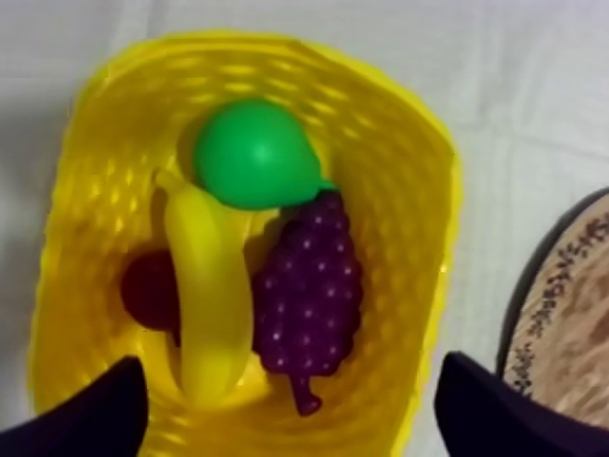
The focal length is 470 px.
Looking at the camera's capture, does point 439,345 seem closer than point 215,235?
No

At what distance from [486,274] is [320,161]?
0.152 meters

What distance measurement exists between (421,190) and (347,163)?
66 millimetres

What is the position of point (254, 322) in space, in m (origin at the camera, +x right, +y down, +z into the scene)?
(-0.029, 0.055, 0.272)

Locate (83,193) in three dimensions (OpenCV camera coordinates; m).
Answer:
(-0.113, -0.018, 0.222)

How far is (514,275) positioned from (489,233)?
39 millimetres

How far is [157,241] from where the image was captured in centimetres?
29.1

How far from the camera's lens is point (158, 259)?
27.6 cm

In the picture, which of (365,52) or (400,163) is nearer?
(400,163)

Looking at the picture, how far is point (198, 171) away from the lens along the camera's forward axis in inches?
10.66

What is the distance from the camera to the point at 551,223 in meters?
0.339

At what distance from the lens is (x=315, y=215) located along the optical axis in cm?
28.4

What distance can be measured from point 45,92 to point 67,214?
163 mm

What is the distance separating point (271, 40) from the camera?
0.684 feet

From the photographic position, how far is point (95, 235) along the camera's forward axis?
24.3 cm

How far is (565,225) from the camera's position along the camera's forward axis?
340 mm

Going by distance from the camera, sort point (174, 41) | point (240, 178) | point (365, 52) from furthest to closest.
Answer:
point (365, 52), point (240, 178), point (174, 41)
